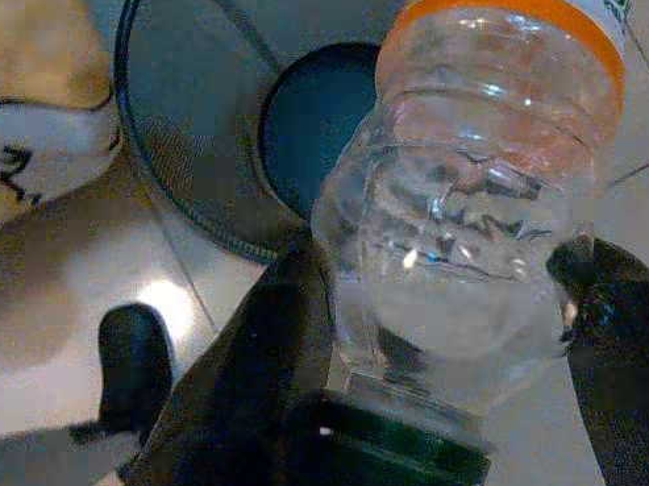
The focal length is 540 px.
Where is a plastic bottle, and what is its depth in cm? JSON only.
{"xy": [454, 190], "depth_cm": 9.5}
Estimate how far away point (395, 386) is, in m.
0.090
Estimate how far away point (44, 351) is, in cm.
60.3
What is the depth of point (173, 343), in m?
0.607
